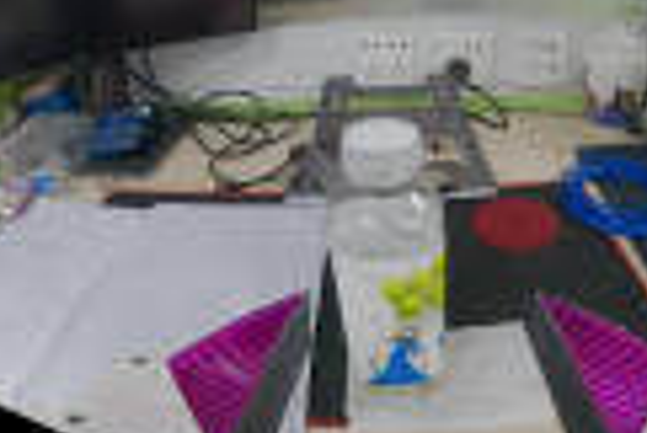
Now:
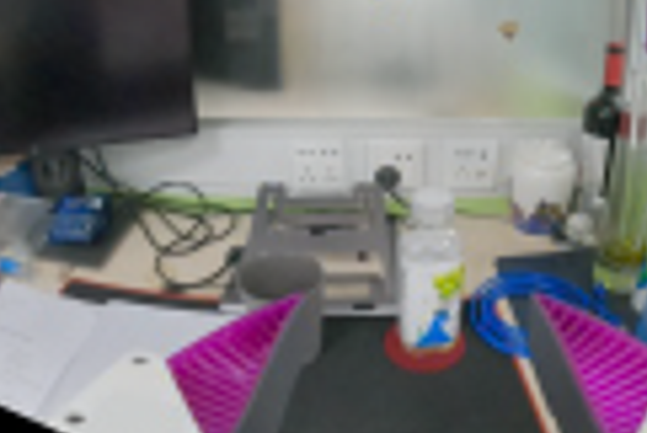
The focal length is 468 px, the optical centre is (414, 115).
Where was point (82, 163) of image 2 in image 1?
[129, 75]
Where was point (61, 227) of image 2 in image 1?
[104, 139]
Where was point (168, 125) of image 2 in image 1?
[226, 21]
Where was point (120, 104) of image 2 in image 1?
[174, 1]
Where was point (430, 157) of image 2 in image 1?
[500, 50]
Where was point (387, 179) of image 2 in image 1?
[458, 70]
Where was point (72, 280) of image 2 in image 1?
[114, 190]
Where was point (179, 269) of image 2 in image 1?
[235, 170]
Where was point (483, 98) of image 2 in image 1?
out of view
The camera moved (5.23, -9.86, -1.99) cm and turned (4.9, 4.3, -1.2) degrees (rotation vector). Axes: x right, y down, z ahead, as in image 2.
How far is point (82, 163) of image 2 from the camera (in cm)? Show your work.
Match in image 1: (129, 75)
Lens distortion: too large to triangulate
Estimated depth: about 64.1 cm
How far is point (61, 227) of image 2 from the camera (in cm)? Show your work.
Match in image 1: (104, 139)
Lens distortion: too large to triangulate
Estimated depth: about 54.4 cm
